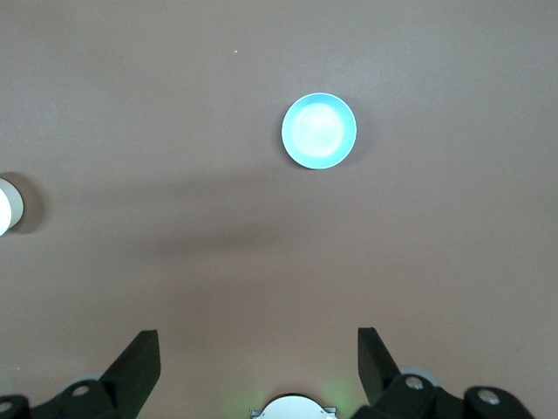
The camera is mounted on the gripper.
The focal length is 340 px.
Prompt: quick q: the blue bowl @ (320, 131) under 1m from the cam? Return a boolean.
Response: true

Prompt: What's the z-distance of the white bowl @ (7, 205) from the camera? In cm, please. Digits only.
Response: 58.4

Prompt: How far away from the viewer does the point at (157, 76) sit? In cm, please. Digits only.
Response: 57.1

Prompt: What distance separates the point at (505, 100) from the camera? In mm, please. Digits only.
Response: 556

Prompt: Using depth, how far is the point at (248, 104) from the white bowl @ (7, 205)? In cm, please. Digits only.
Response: 45.6

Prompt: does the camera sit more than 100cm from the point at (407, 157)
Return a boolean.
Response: false

